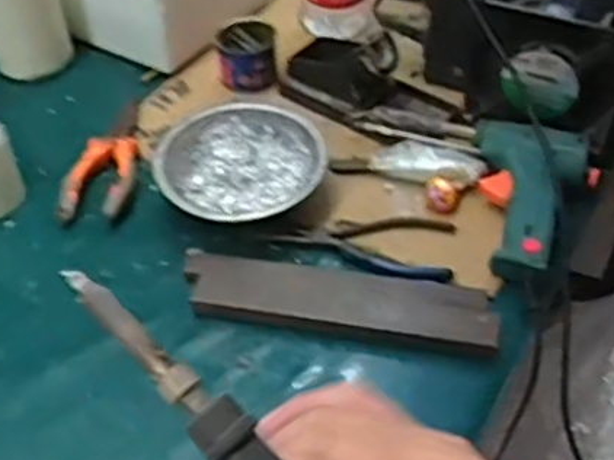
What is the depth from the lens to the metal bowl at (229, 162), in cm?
65.5
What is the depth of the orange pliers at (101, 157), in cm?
67.7
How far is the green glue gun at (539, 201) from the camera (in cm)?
62.7
